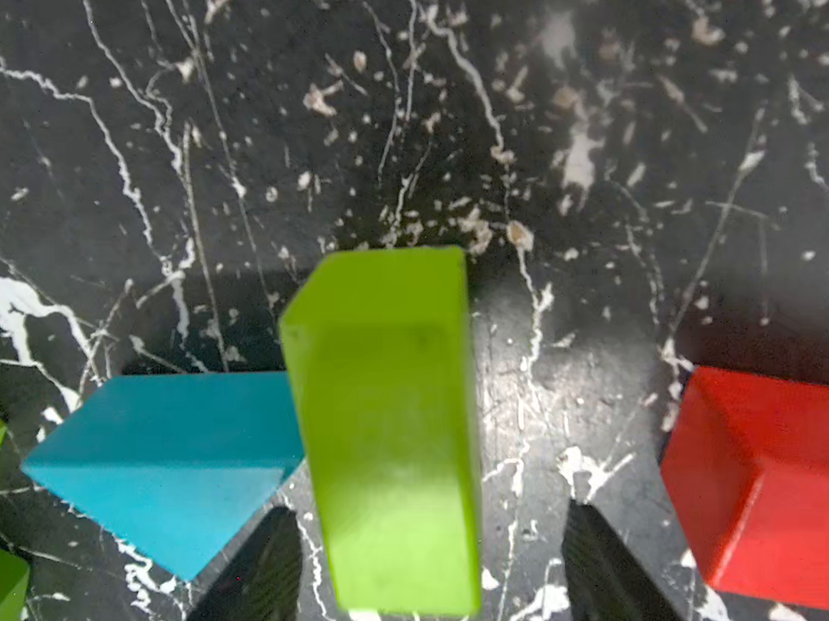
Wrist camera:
Q: Check whether the green brick at (x=377, y=342) measures more than 6 centimetres from side to side.
A: no
Q: Give me the range from the camera to the teal triangle at (x=173, y=454). Tell me briefly.
A: 9.5 centimetres from the camera.
